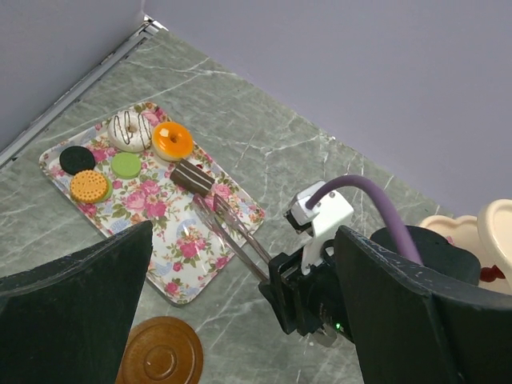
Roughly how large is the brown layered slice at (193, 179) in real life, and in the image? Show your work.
True size ~ 6.4 cm
Opposite edges: (175, 168), (210, 190)
Size in pixels = sqrt((210 - 175)**2 + (190 - 168)**2) = 41 px
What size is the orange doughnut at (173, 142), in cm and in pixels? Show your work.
True size ~ 6.5 cm
Opposite edges: (165, 122), (179, 159)
Size in pixels = sqrt((179 - 165)**2 + (159 - 122)**2) = 40 px
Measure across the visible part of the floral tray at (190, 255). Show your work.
True size ~ 29.7 cm
Opposite edges: (76, 136), (215, 275)
Size in pixels = sqrt((215 - 76)**2 + (275 - 136)**2) = 197 px
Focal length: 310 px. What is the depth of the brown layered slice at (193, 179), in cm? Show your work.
Depth = focal length * true size / size in pixels = 310 * 6.4 / 41 = 48.4 cm
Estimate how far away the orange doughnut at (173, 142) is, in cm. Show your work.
Depth = focal length * true size / size in pixels = 310 * 6.5 / 40 = 50.4 cm
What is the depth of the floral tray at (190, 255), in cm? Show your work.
Depth = focal length * true size / size in pixels = 310 * 29.7 / 197 = 46.7 cm
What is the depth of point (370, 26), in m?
0.54
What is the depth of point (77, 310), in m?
0.09
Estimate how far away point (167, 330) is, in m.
0.41
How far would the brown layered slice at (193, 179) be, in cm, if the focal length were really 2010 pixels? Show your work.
Depth = focal length * true size / size in pixels = 2010 * 6.4 / 41 = 313.8 cm
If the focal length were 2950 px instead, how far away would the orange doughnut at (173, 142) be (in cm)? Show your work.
Depth = focal length * true size / size in pixels = 2950 * 6.5 / 40 = 479.4 cm
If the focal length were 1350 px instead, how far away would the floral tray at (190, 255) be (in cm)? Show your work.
Depth = focal length * true size / size in pixels = 1350 * 29.7 / 197 = 203.5 cm
